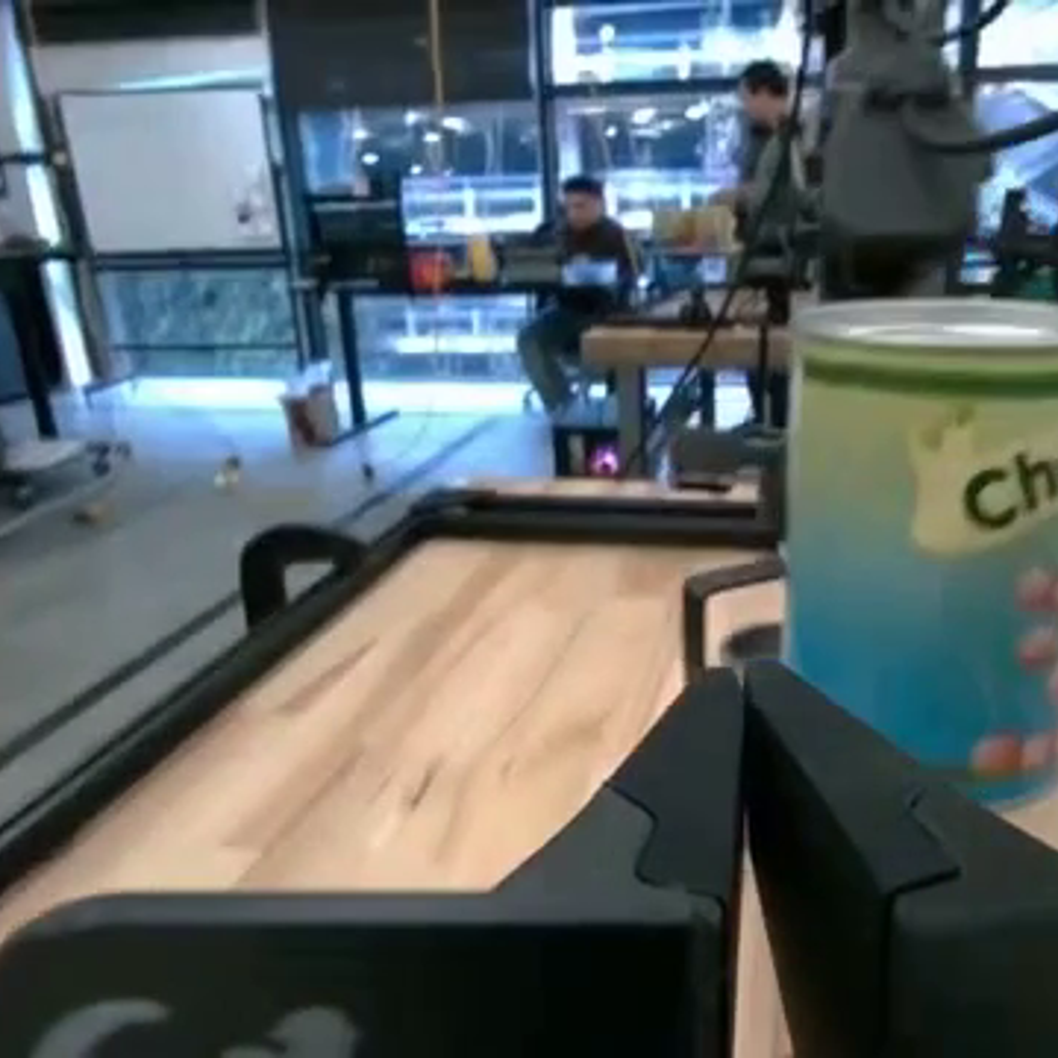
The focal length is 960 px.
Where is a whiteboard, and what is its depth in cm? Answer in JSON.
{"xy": [163, 145], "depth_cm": 489.8}
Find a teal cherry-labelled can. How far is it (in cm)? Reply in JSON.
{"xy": [953, 392], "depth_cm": 17.1}
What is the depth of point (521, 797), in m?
0.466
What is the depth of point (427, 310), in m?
5.016
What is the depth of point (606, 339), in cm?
216.8
